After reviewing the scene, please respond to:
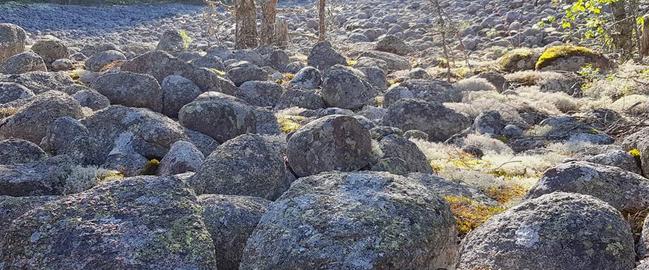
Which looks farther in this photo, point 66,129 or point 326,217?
point 66,129

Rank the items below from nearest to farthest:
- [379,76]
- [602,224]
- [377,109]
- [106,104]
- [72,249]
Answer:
[72,249] → [602,224] → [106,104] → [377,109] → [379,76]

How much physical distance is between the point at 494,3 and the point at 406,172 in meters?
37.6

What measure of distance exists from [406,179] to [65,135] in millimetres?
4913

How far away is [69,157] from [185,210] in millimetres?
3266

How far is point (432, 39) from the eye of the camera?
1114 inches

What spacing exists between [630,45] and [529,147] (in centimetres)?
1035

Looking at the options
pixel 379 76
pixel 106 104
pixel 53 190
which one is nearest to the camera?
pixel 53 190

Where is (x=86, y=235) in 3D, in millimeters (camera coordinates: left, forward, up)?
(1415, 3456, -600)

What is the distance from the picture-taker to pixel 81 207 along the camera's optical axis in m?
3.68

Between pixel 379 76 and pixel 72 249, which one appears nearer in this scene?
pixel 72 249

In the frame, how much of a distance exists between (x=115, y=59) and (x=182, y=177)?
9773 millimetres

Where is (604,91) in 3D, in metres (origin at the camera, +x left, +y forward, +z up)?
(-6.08, 12.87, 0.94)

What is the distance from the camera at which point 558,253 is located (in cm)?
398

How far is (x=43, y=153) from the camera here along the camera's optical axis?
670 centimetres

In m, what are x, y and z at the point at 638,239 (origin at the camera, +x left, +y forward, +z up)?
(-2.52, 4.75, -0.84)

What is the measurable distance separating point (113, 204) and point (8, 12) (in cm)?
3662

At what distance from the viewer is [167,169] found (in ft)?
21.8

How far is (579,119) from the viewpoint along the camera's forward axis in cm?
1120

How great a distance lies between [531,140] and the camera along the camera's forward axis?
10.2m

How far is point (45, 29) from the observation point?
1240 inches

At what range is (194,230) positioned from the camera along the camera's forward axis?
370 cm

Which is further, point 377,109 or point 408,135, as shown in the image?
point 377,109
